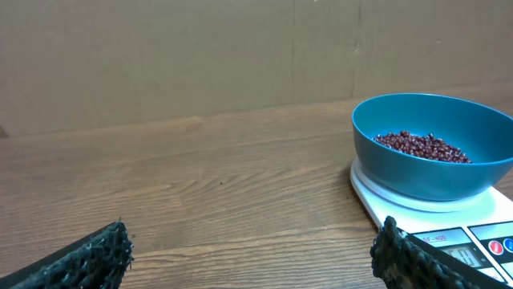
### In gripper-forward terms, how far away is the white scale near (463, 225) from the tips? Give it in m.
0.130 metres

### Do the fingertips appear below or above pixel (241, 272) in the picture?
above

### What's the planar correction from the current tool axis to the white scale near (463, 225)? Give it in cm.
21.1 centimetres to the right, 11.8 centimetres down

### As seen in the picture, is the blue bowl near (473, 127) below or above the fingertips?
above

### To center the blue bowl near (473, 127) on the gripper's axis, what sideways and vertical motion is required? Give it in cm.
26.6 centimetres to the right, 4.8 centimetres down

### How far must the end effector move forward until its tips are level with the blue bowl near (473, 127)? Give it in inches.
8.9 inches

